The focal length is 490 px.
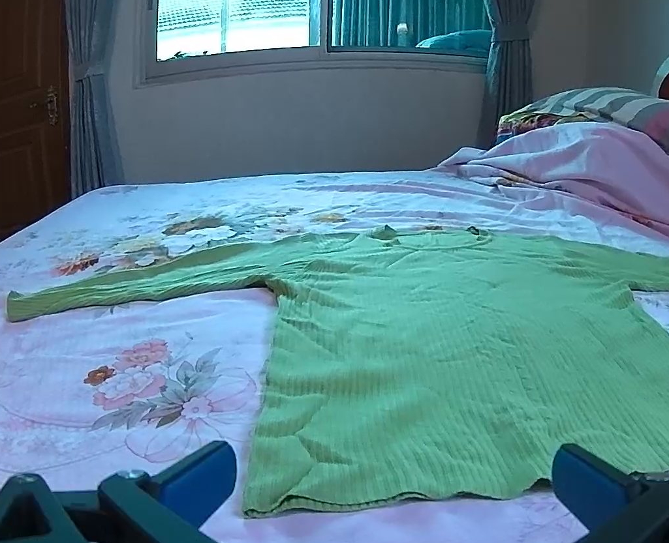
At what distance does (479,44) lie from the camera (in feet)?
6.67

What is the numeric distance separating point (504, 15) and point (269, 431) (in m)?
2.05

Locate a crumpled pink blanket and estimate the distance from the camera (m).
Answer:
(592, 170), 0.887 m

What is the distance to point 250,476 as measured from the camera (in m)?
0.27

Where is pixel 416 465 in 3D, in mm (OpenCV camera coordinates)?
(48, 118, 273)

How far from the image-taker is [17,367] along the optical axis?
0.41 meters

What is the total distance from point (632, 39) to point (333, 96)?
4.134 feet

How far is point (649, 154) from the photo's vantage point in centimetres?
85.1

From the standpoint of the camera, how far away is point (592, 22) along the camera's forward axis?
1.75 m

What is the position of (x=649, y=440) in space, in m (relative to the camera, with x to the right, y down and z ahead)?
(0.216, 0.114, 0.266)

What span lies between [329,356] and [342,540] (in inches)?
7.77

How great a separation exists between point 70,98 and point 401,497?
2154mm

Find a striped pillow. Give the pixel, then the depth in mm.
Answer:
(658,118), 891 mm

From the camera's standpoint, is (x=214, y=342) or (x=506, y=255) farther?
(x=506, y=255)

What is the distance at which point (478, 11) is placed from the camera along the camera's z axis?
78.31 inches

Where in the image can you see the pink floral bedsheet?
[83, 385]

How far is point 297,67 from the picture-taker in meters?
1.94

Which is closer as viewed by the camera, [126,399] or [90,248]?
[126,399]

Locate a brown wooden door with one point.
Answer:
(8,85)

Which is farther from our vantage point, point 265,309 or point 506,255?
point 506,255

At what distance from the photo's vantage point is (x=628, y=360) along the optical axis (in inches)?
14.39
